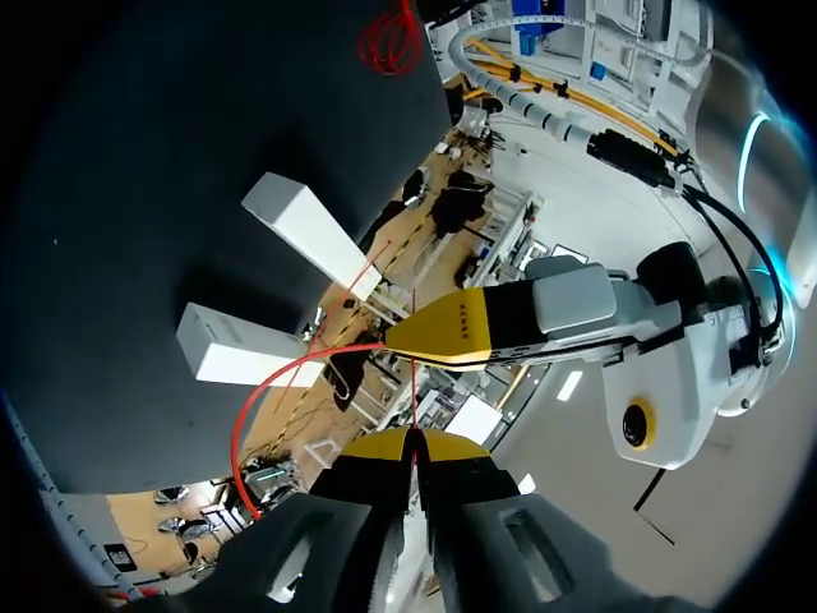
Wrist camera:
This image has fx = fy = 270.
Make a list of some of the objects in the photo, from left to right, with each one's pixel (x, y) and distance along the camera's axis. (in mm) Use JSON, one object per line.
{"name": "white rectangular block", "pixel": [217, 346], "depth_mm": 271}
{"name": "white rectangular block", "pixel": [287, 207], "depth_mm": 266}
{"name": "white desk", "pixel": [515, 227], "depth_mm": 2009}

